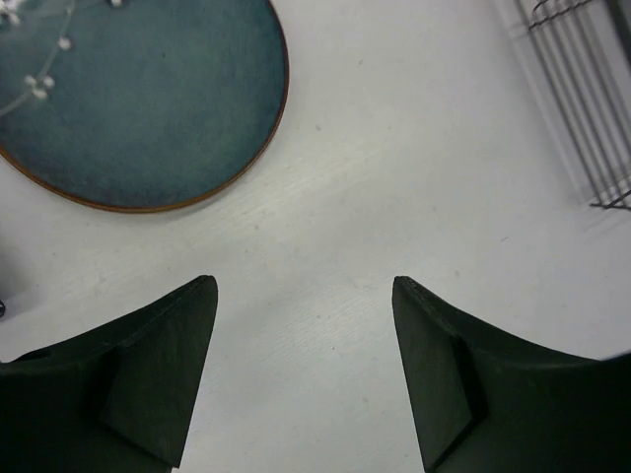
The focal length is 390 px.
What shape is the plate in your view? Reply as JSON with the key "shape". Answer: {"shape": "round"}
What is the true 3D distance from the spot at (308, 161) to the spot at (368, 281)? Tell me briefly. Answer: As the crow flies, the spot at (308, 161) to the spot at (368, 281) is 11.6 centimetres.
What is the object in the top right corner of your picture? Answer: It is a metal wire rack or basket, only partly in view.
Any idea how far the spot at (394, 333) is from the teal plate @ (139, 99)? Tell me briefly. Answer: The estimated distance from the teal plate @ (139, 99) to the spot at (394, 333) is 28.1 centimetres.
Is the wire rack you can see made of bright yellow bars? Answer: No, its bars are dark grey.
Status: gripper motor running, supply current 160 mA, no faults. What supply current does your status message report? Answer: The status message reports a supply current of 160 mA.
